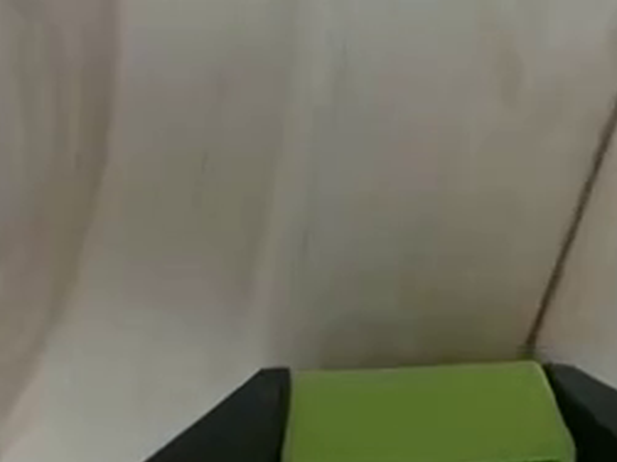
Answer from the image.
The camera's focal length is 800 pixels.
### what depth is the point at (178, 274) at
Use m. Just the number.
0.108

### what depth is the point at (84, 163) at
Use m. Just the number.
0.104

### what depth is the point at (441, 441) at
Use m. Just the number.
0.087

